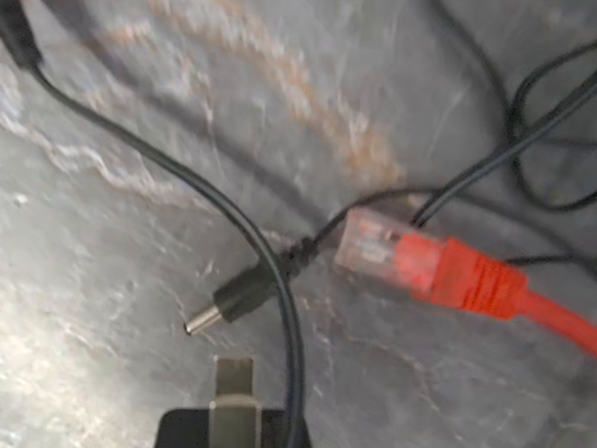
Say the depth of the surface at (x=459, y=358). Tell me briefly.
The depth of the surface at (x=459, y=358) is 0.14 m.

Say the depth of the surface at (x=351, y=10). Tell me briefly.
The depth of the surface at (x=351, y=10) is 0.12 m.

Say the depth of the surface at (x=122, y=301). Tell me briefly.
The depth of the surface at (x=122, y=301) is 0.11 m.

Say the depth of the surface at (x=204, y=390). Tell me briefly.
The depth of the surface at (x=204, y=390) is 0.12 m.

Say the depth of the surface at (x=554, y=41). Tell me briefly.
The depth of the surface at (x=554, y=41) is 0.13 m.

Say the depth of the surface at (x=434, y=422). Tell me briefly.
The depth of the surface at (x=434, y=422) is 0.14 m.

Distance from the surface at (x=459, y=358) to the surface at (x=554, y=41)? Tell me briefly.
The 3D distance between the surface at (x=554, y=41) and the surface at (x=459, y=358) comes to 0.07 m.

